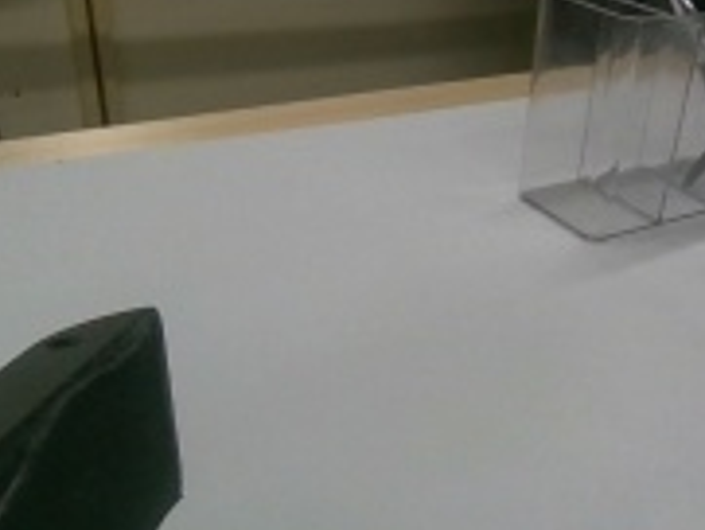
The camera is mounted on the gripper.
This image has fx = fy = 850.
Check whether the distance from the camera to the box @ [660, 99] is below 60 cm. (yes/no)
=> yes
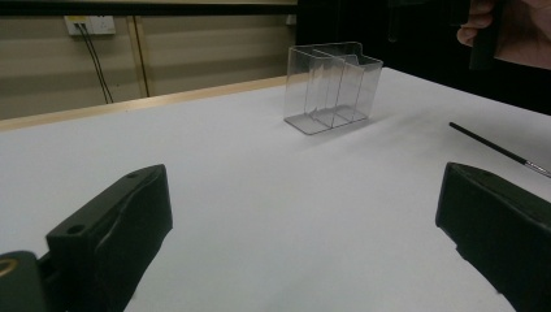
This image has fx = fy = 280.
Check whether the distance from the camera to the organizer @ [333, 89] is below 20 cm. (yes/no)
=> no
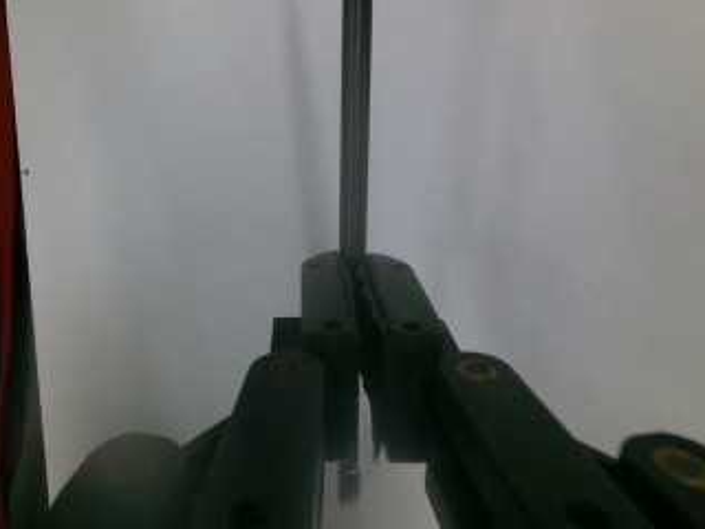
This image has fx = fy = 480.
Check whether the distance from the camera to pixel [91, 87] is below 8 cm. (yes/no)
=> no
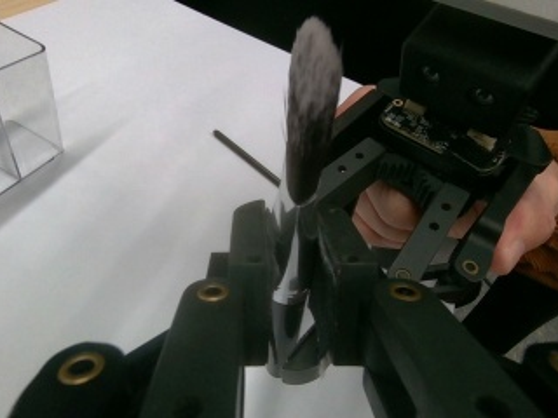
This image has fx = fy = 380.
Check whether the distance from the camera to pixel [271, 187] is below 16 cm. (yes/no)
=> no
